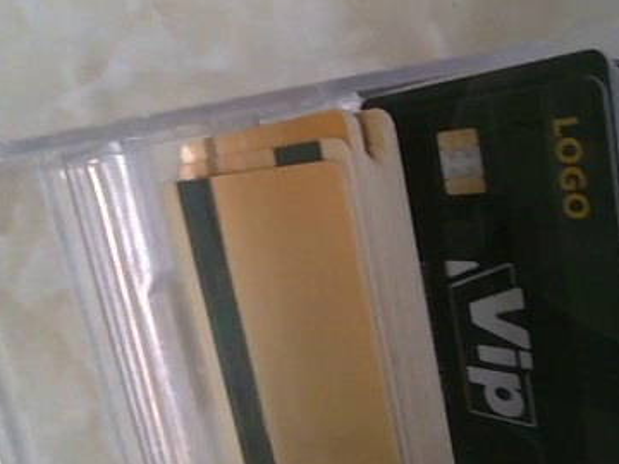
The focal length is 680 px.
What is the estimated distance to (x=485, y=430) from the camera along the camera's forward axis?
123mm

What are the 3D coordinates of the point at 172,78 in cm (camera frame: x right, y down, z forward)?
(-3.0, -3.4, 15.3)

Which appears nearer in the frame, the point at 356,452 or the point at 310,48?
the point at 356,452

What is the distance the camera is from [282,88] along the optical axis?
0.525ft

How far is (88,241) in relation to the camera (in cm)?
15.0

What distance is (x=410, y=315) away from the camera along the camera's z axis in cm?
10.0

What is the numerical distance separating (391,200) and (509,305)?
0.031 meters

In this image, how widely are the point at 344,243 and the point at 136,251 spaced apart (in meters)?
0.069

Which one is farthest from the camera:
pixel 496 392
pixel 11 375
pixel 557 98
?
pixel 11 375

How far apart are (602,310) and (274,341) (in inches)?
2.13

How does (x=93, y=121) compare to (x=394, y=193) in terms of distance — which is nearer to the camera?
(x=394, y=193)

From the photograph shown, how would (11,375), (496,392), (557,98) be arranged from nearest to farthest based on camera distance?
(557,98), (496,392), (11,375)

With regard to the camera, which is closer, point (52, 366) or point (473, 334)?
point (473, 334)

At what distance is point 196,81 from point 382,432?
0.091 m

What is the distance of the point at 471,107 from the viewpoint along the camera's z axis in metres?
0.108

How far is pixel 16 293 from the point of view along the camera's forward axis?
0.485 ft

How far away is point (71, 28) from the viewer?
0.147 meters

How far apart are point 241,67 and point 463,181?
0.067m

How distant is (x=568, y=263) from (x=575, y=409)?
25 mm

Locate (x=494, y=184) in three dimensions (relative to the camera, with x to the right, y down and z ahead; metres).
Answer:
(0.030, -0.008, 0.109)

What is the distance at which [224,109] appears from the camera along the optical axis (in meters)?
0.157

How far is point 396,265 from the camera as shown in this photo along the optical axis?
0.099 meters

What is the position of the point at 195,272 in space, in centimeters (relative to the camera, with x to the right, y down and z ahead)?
(-2.2, 0.8, 13.2)
